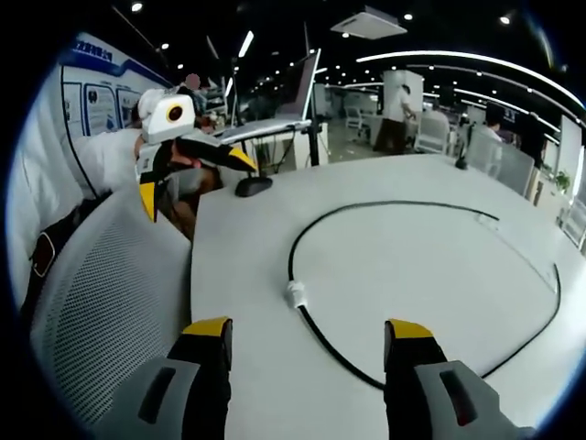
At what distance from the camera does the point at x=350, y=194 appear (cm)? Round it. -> 43 centimeters
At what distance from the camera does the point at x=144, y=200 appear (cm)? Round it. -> 15 centimeters
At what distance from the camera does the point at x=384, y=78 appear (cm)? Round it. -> 344 centimeters
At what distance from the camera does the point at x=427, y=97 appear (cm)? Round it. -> 315 centimeters
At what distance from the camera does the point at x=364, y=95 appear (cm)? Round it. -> 402 centimeters
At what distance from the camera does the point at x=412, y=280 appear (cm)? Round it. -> 22 centimeters
